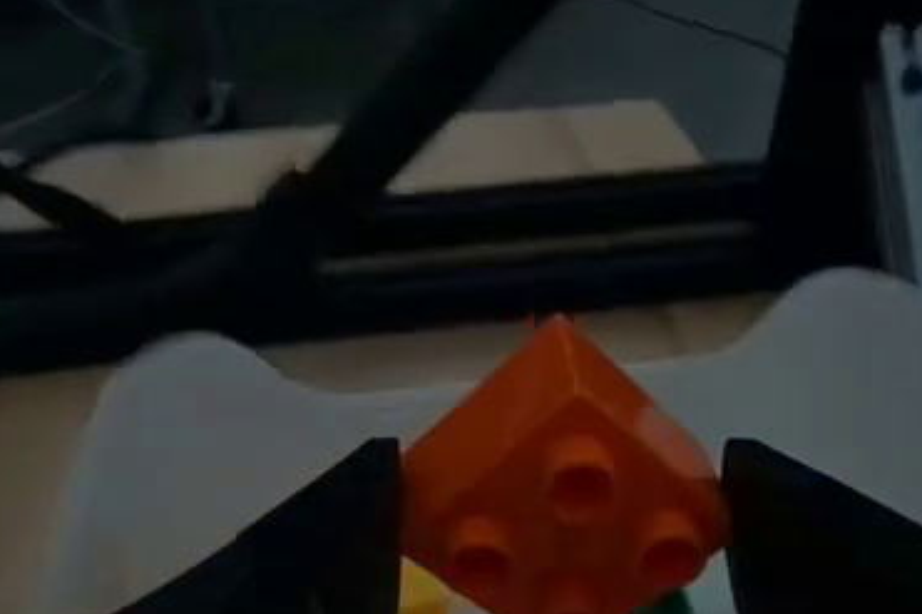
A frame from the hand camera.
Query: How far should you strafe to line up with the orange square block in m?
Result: 0.003 meters left
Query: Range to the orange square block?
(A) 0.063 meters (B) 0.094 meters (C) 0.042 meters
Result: (B)
